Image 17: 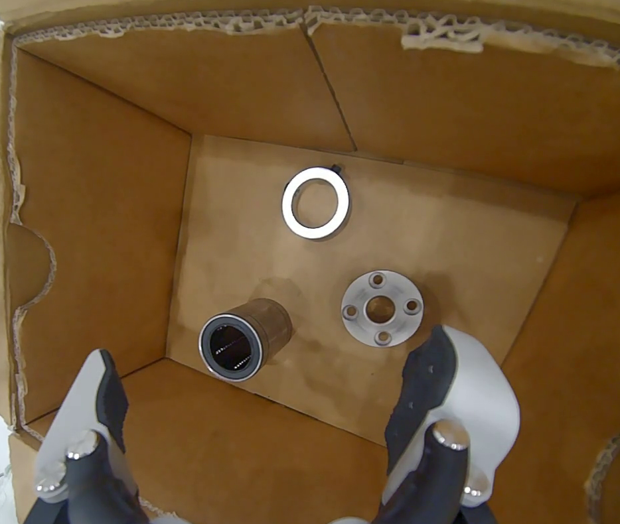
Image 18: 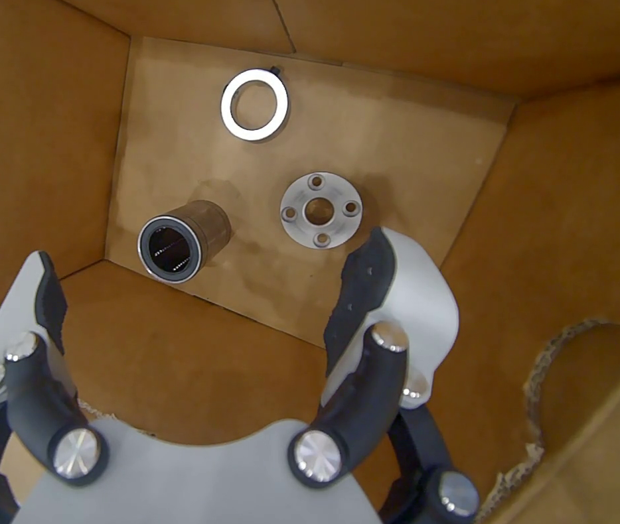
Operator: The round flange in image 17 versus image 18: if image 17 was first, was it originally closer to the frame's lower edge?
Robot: yes
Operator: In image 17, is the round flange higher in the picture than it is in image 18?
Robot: no
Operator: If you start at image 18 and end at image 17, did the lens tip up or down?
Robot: up
